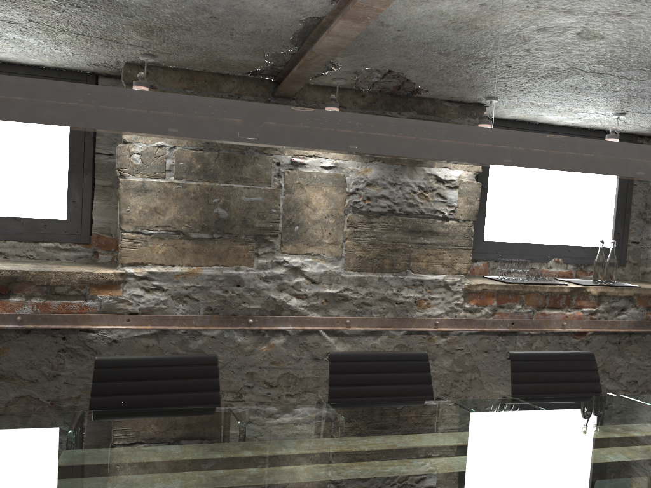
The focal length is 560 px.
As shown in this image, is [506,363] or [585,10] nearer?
[585,10]

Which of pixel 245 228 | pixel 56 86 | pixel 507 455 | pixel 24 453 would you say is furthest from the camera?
pixel 245 228

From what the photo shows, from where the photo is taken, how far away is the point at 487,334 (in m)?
3.50

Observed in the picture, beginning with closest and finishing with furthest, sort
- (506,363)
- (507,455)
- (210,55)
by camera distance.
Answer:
(507,455)
(210,55)
(506,363)

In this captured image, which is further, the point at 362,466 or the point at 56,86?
the point at 362,466

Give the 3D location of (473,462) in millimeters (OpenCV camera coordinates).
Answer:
(455, 673, 1736)

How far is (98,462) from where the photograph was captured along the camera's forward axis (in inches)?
62.3

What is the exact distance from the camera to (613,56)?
7.52ft

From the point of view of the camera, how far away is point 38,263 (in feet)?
10.1

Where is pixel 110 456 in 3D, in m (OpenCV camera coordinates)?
(-0.62, 0.61, 1.63)

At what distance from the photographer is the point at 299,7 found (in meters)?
1.95

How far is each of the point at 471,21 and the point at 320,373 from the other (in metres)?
2.07

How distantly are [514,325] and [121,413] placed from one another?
8.07 feet

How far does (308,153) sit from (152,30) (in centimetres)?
109

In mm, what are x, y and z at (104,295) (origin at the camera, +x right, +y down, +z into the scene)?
(-1142, 265, 2914)

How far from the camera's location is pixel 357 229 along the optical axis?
3256 millimetres

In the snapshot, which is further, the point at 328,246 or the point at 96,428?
the point at 328,246

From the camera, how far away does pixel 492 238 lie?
12.9ft

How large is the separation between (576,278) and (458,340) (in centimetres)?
124

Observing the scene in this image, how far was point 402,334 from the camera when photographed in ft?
11.0

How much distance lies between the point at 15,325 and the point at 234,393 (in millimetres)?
1171

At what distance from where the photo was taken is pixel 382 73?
2875 mm

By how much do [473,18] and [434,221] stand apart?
5.11 feet
